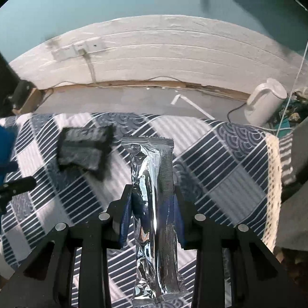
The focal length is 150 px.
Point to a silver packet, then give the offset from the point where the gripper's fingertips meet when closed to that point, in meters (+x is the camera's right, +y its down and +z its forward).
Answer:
[151, 190], offset (-0.002, -0.011, -0.030)

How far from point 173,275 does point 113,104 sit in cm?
79.1

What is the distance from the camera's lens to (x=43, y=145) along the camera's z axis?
0.820 feet

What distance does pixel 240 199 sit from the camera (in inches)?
7.68

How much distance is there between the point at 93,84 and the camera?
2.580 feet

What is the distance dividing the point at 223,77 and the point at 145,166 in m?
0.735

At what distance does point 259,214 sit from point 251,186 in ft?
0.160

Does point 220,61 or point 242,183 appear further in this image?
point 220,61

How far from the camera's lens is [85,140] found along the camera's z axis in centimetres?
21.5

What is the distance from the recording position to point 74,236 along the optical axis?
0.062m

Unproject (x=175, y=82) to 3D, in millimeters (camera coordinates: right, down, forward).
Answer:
(116, -385, 719)

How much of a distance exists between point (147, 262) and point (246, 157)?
218 mm

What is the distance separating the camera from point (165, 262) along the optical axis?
0.082 metres

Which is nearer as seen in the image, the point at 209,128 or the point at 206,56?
the point at 209,128

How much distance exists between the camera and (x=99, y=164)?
21.1cm

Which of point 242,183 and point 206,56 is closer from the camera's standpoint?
point 242,183

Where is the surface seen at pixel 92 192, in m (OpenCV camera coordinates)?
(-0.104, 0.065, 0.228)

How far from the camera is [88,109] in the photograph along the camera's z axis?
0.756 metres
